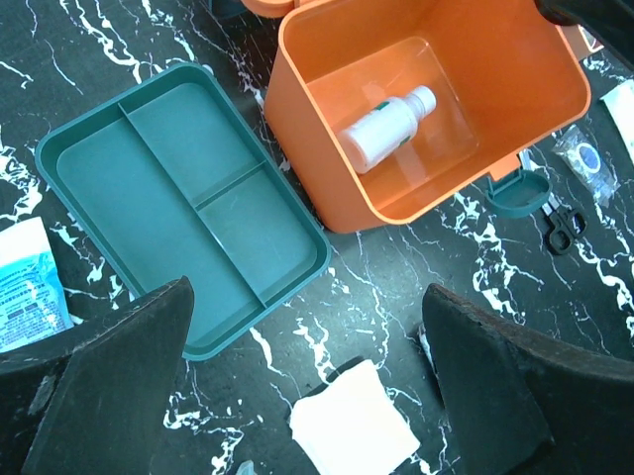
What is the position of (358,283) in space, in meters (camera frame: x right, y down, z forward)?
(0.047, 0.042, 0.377)

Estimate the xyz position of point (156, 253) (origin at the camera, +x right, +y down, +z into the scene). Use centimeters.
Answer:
(-13.2, 1.2, 33.3)

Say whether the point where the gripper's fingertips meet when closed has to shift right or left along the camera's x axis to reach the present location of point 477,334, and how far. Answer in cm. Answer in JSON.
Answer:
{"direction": "right", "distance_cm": 4.5}

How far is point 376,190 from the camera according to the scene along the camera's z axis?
1.266 feet

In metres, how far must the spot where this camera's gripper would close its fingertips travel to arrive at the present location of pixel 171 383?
0.057

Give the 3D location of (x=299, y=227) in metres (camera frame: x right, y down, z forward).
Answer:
(-0.010, -0.012, 0.365)

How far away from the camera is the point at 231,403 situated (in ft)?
1.117

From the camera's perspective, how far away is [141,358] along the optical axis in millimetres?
106

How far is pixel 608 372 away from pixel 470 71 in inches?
15.43

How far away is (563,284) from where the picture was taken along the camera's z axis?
0.437 meters

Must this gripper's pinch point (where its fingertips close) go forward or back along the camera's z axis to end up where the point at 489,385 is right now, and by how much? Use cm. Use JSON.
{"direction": "back", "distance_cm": 5.7}

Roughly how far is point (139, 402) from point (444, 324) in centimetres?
9.3

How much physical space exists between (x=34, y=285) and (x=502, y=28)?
0.433 metres

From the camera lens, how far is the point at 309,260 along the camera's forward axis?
1.198 ft

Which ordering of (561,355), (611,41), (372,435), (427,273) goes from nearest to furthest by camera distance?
(561,355)
(611,41)
(372,435)
(427,273)

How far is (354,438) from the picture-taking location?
0.361 metres

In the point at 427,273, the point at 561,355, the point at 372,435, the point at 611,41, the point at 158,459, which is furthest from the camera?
the point at 427,273

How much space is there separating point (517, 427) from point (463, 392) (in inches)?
1.13

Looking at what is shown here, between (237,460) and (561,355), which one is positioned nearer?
(561,355)

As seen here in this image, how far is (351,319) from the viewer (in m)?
0.373

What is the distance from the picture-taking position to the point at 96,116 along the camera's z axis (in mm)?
309

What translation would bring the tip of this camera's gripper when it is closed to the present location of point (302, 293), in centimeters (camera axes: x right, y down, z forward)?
(-0.5, 3.1, 21.4)

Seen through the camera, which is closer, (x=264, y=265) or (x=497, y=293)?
(x=264, y=265)

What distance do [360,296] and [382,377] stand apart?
82 mm

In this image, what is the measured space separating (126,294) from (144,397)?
9.59 inches

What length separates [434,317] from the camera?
133mm
